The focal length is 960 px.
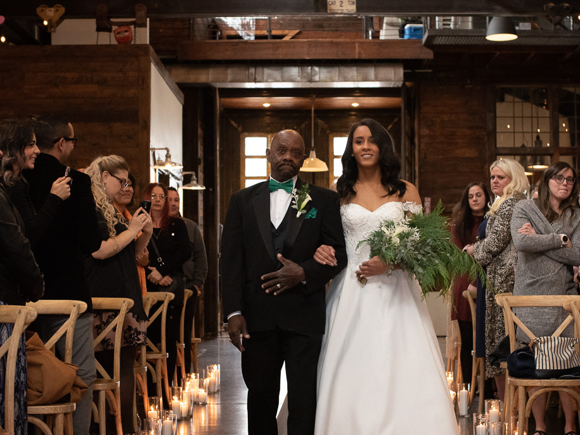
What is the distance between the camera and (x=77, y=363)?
5049 millimetres

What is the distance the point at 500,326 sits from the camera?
6.79 m

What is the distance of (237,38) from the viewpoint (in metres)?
16.1

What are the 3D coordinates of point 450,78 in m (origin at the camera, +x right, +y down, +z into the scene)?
(2.76, -2.38, 16.36)

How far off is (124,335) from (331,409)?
184cm

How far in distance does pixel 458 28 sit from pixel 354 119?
3.90 metres

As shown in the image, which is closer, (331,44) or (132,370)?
(132,370)

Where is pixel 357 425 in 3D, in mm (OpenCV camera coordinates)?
(311, 951, 4347)

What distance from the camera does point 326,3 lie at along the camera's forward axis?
37.6 ft

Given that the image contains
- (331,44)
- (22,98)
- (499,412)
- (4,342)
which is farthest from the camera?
(331,44)

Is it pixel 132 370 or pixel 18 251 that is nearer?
pixel 18 251

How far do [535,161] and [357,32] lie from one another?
3.79m

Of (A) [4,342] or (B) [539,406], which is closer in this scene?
(A) [4,342]

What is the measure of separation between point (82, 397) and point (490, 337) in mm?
3236

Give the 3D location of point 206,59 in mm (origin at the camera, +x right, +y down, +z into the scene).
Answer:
(-1338, -2542, 15524)

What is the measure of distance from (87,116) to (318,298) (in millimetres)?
7453

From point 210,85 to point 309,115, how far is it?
2380mm

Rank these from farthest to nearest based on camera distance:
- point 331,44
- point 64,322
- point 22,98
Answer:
point 331,44, point 22,98, point 64,322

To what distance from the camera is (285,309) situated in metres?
4.57

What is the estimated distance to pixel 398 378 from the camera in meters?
4.41

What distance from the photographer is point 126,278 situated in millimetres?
6001

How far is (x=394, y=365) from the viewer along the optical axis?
174 inches

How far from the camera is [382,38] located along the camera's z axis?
51.5ft
